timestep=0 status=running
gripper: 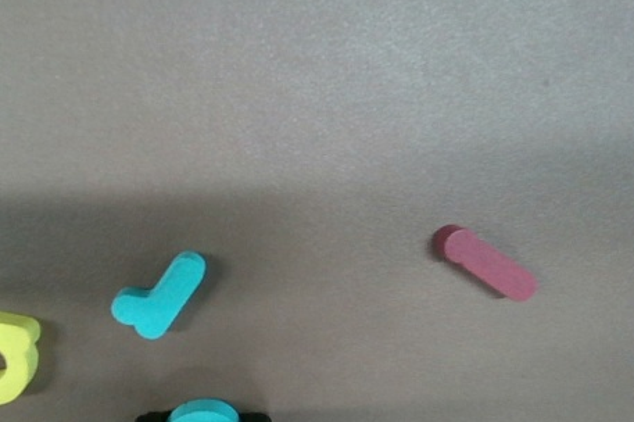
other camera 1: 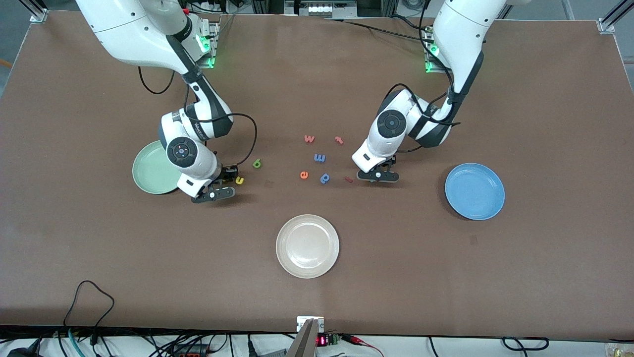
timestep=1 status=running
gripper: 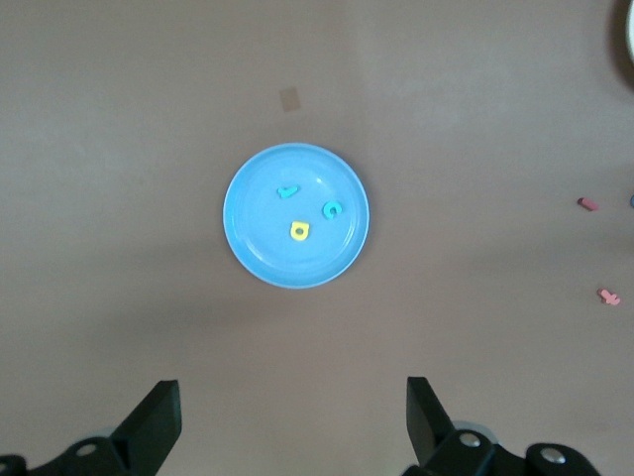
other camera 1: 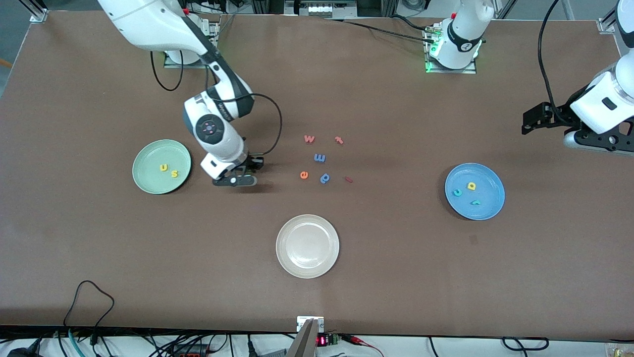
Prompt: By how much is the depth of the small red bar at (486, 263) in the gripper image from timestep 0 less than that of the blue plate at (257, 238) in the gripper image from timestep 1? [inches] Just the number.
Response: 15.7

